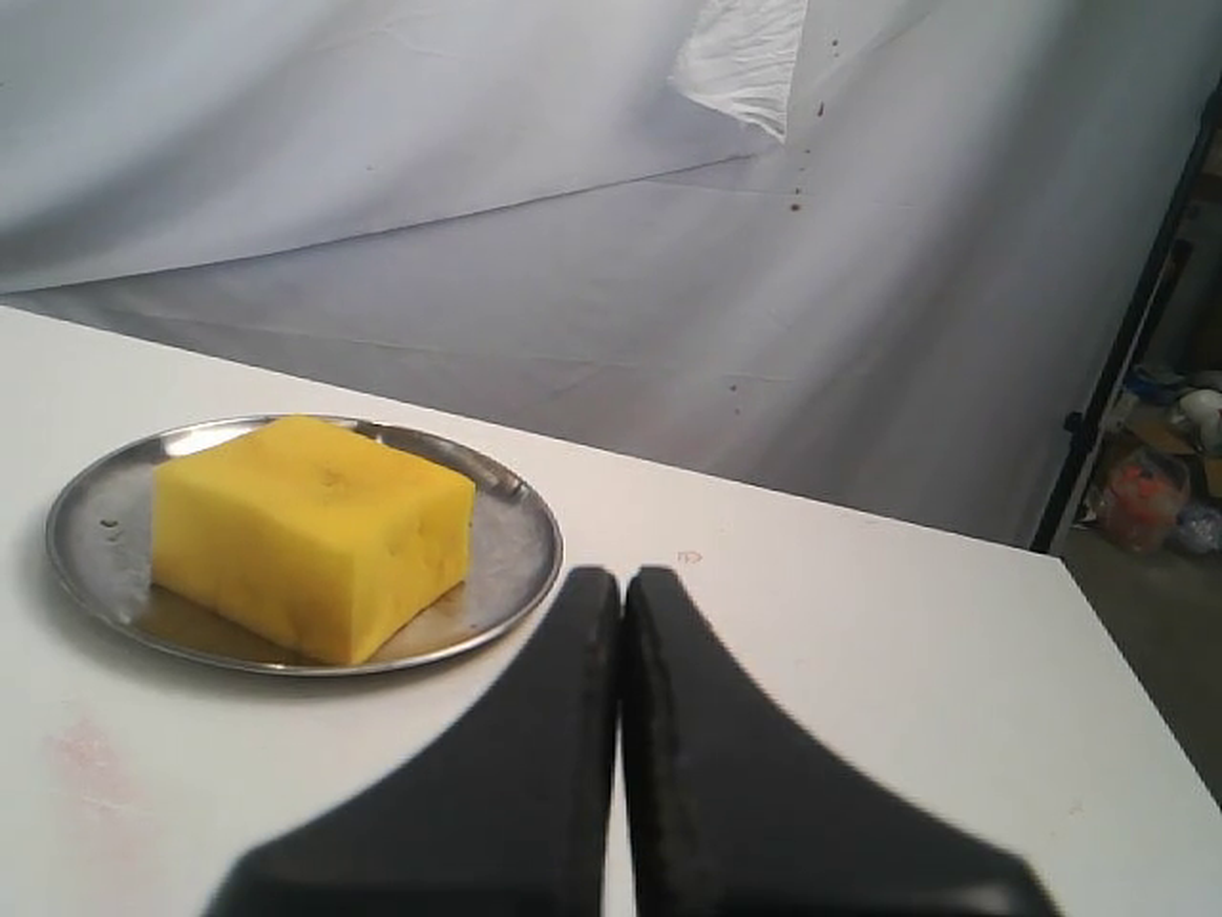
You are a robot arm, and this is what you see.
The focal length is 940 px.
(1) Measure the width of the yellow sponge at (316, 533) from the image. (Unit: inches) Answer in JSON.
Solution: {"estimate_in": 5.9}
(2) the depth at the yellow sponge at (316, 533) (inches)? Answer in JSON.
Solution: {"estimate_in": 16.2}
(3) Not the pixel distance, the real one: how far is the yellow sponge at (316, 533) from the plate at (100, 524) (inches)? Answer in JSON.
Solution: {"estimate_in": 6.1}
